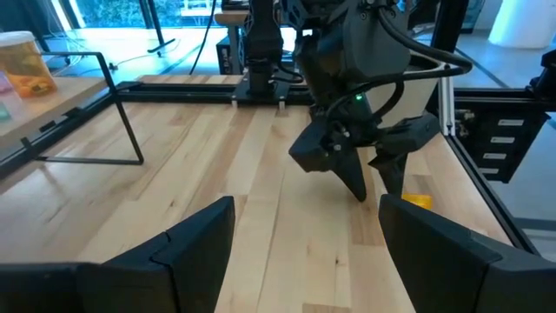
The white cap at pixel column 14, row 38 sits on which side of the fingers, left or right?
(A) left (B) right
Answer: (A)
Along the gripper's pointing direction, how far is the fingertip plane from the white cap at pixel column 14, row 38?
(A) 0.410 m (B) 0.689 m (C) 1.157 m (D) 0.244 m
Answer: (D)
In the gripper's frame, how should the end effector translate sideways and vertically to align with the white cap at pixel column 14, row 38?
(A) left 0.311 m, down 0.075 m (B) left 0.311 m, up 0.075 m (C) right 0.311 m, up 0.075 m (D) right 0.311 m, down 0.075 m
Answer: (B)
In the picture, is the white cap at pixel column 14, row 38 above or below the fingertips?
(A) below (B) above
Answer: (B)
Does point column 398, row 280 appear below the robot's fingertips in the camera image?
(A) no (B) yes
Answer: (B)
